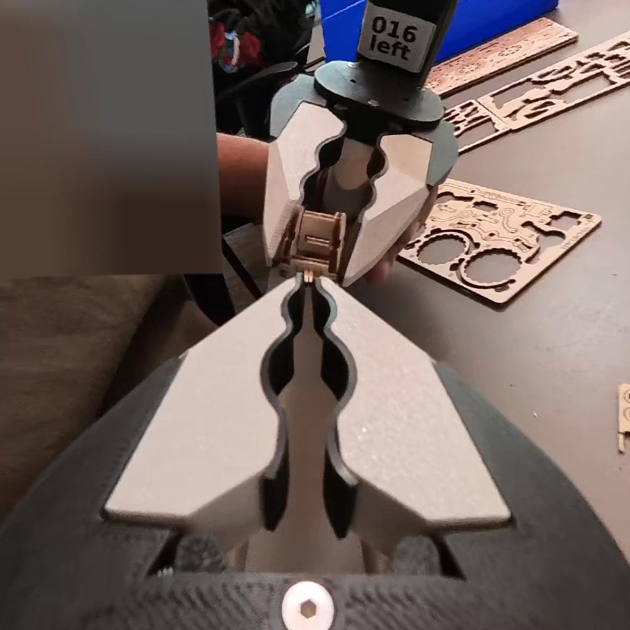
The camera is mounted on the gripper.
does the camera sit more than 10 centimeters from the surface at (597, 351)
yes

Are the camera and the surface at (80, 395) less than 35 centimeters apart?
yes

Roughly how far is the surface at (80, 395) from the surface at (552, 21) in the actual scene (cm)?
62.2

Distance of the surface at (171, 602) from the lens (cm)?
5.0

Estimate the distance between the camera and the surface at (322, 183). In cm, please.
23.8

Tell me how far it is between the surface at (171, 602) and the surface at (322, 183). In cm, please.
21.7

